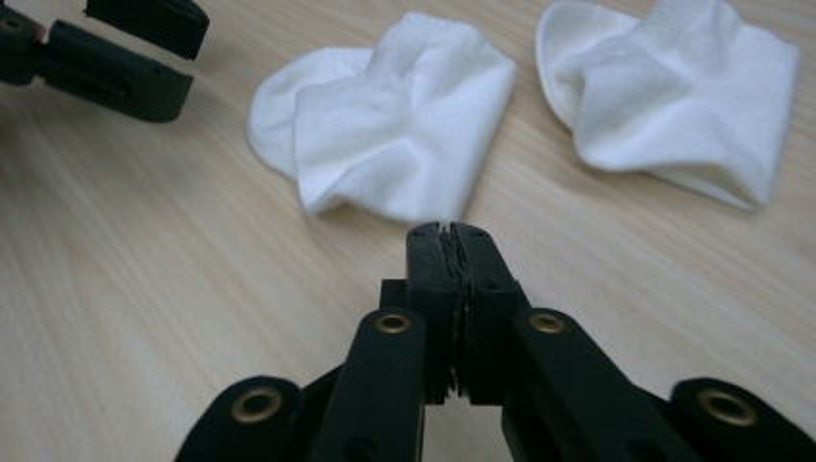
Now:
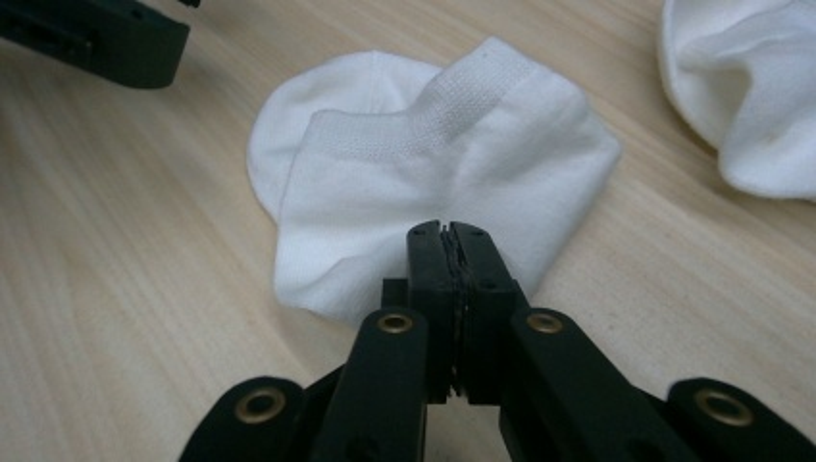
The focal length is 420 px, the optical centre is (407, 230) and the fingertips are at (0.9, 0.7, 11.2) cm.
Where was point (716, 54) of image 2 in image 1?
[575, 67]
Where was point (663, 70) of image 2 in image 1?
[540, 79]
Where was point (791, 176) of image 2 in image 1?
[632, 154]
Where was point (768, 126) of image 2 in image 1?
[606, 117]
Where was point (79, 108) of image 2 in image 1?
[81, 132]
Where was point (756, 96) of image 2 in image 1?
[590, 94]
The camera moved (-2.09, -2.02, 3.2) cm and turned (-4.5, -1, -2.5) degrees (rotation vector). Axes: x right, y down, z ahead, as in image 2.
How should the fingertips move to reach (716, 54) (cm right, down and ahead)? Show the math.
In image 1: (575, 67)
Lens distortion: small
Without the rotation = (575, 67) rotated by (4.5, 1, 2.5) degrees = (597, 34)
Shift in x = 597 - 716 = -119 px
Pixels from centre = 597 - 407 = 190 px
Depth = (focal length * move right - pixels from centre * move ahead) / shift = (420 * (-2.09) - 190 * 3.2) / (-119) = (-877.8 - 608) / (-119) = -1485.8 / (-119) = 12.5 cm
Right of the camera = (x - centre x) * depth / focal length = (716 - 407) * 12.5 / 420 = 9.2 cm
Down from the camera = (y - centre y) * depth / focal length = (54 - 230) * 12.5 / 420 = -5.2 cm
From the fingertips = (right, down, depth) - fingertips = (9.2, -5.2, 12.5) - (0.9, 0.7, 11.2) = (8.3, -5.9, 1.3) cm
Between the fingers? no
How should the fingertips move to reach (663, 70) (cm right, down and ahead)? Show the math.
In image 1: (540, 79)
Lens distortion: small
Without the rotation = (540, 79) rotated by (4.5, 1, 2.5) degrees = (560, 46)
Shift in x = 560 - 663 = -103 px
Pixels from centre = 560 - 407 = 153 px
Depth = (focal length * move right - pixels from centre * move ahead) / shift = (420 * (-2.09) - 153 * 3.2) / (-103) = (-877.8 - 489.6) / (-103) = -1367.4 / (-103) = 13.3 cm
Right of the camera = (x - centre x) * depth / focal length = (663 - 407) * 13.3 / 420 = 8.1 cm
Down from the camera = (y - centre y) * depth / focal length = (70 - 230) * 13.3 / 420 = -5.1 cm
From the fingertips = (right, down, depth) - fingertips = (8.1, -5.1, 13.3) - (0.9, 0.7, 11.2) = (7.2, -5.8, 2.1) cm
Between the fingers? no
